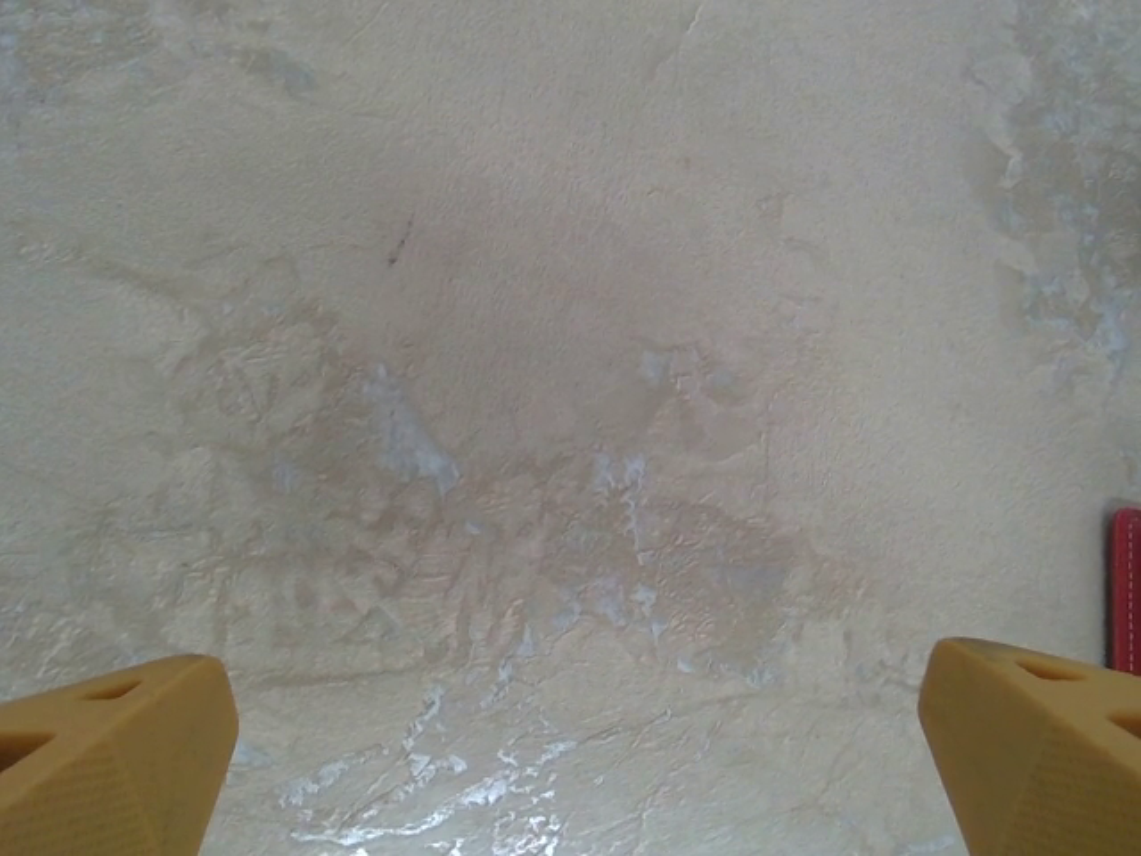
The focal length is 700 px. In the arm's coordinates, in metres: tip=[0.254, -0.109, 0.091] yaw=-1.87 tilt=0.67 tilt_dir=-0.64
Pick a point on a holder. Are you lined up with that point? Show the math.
Holder: at (1125, 589)
Spot straight below the gripper: (485, 617)
Offset right in the image ≈ 0.192 m
Offset up in the image ≈ 0.005 m
Image right, in the arm's axes = (cos(yaw), sin(yaw)) = (cos(-1.87), sin(-1.87)) = (-0.295, -0.956)
Image up, in the arm's axes = (-sin(yaw), cos(yaw)) = (0.956, -0.295)
Move = offset right * image right + offset up * image up = 0.192 * (-0.295, -0.956) + 0.005 * (0.956, -0.295) = (-0.052, -0.185) m
Target = tip + move = (0.254, -0.109) + (-0.052, -0.185) = (0.202, -0.294) m
Distance to move = sqrt((-0.052)^2 + (-0.185)^2) = 0.192 m
Lined up (within 0.02 m)? 0.192 >= 0.02, so no
